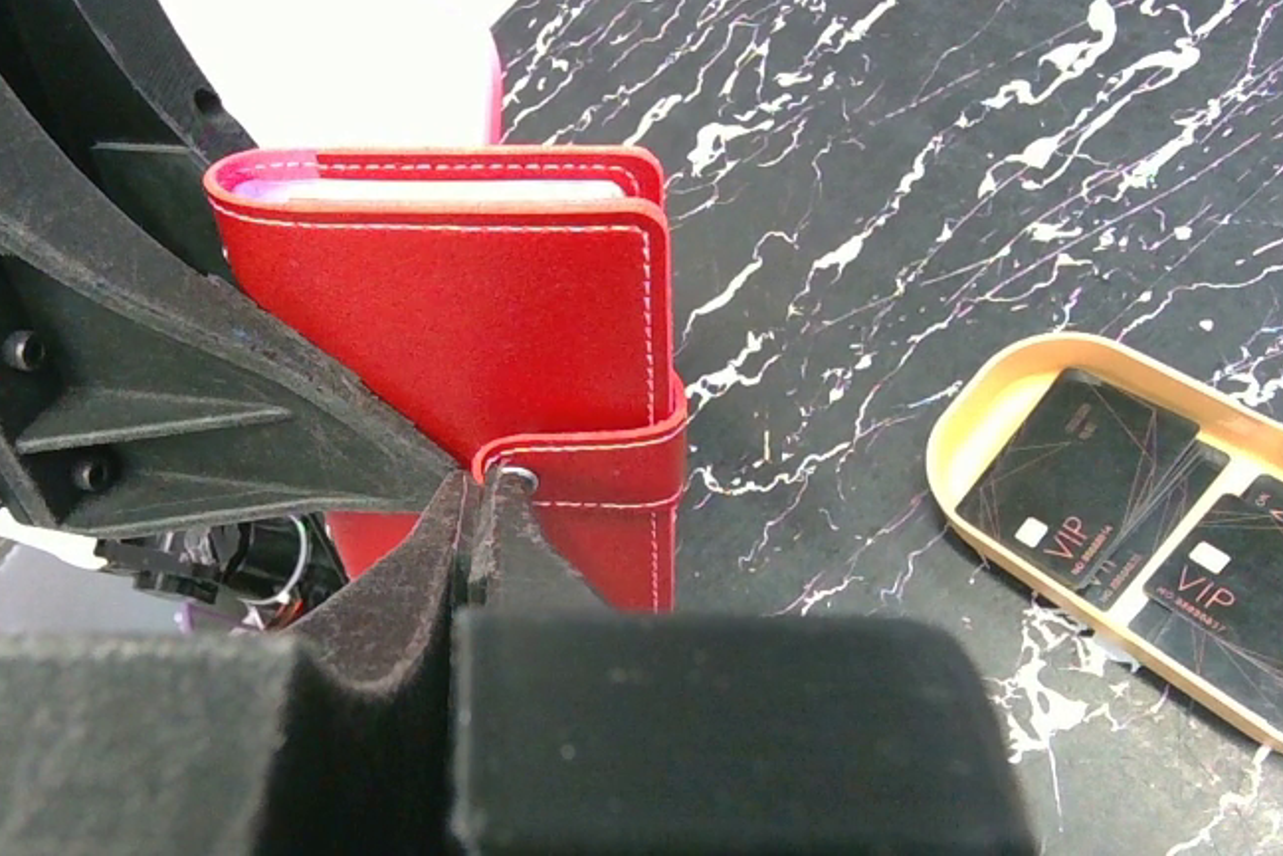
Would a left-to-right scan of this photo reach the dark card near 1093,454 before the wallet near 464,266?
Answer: no
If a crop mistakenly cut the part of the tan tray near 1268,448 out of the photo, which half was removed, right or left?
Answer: right
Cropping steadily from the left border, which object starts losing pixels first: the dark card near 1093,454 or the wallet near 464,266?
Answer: the wallet
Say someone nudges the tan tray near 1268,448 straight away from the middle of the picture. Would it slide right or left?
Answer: right
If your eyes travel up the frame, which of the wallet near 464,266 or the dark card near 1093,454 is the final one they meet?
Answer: the wallet
